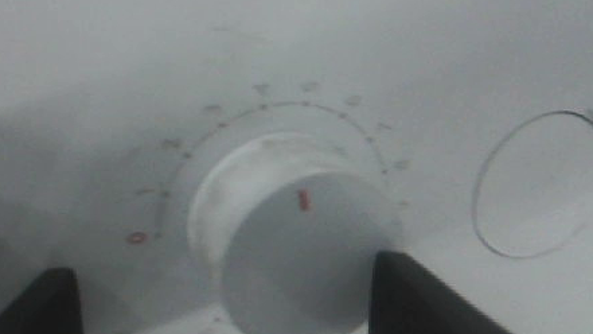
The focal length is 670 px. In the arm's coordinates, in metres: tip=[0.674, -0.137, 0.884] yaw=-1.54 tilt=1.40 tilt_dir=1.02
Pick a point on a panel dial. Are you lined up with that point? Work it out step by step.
Panel dial: pixel (296, 256)
Spot straight below the gripper: (264, 311)
Error right in the image ≈ 0.010 m
Error up in the image ≈ 0.010 m
Image right, in the arm's axes = (cos(yaw), sin(yaw)) = (cos(-1.54), sin(-1.54)) = (0.031, -1.000)
Image up, in the arm's axes = (-sin(yaw), cos(yaw)) = (1.000, 0.031)
Move = error right × image right + error up × image up = 0.010 × (0.031, -1.000) + 0.010 × (1.000, 0.031) = (0.010, -0.010) m
Target = tip + move = (0.674, -0.137) + (0.010, -0.010) = (0.684, -0.147) m
Distance to move = √(0.010² + (-0.010)²) = 0.014 m
Lined up (within 0.02 m)? 0.014 < 0.02, so yes
